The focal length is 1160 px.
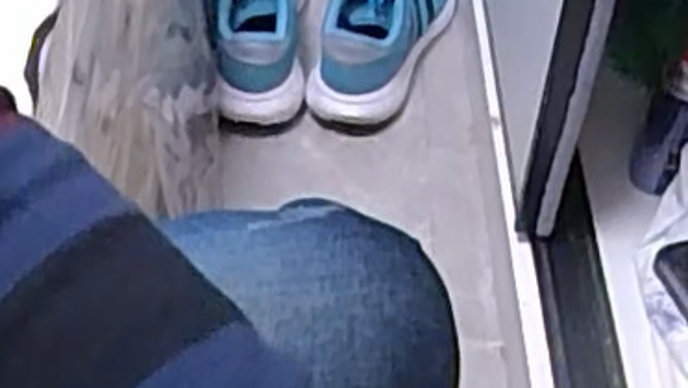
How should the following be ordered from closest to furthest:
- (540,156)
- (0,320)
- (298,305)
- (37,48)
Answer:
1. (0,320)
2. (298,305)
3. (37,48)
4. (540,156)

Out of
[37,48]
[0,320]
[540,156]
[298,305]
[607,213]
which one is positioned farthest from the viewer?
[607,213]

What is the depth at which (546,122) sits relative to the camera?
2.922ft

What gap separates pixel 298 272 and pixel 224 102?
31.78 inches

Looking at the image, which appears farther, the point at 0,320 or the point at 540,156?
the point at 540,156

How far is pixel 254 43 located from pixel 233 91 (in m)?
0.059

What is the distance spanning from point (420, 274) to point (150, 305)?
15.8 cm

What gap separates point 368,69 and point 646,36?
0.297m

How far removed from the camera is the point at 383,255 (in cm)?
45.1

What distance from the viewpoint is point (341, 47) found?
1198 mm

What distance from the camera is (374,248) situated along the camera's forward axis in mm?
449

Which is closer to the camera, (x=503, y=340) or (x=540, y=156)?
(x=540, y=156)

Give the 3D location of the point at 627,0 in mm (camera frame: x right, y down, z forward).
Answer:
(249, -170, 1013)

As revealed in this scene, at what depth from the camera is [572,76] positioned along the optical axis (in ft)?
2.744

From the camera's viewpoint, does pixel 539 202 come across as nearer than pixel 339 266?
No

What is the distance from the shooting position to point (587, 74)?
2.688 feet

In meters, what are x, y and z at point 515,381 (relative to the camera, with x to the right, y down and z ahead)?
(0.155, 0.169, 1.063)

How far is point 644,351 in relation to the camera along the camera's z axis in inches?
37.59

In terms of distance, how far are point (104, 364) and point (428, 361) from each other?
158 mm

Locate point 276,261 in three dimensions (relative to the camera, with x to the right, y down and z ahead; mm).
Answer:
(-25, 25, 430)

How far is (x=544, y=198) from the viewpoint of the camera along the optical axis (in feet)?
3.096

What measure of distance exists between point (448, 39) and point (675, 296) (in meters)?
0.473

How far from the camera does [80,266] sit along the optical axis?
0.330 meters
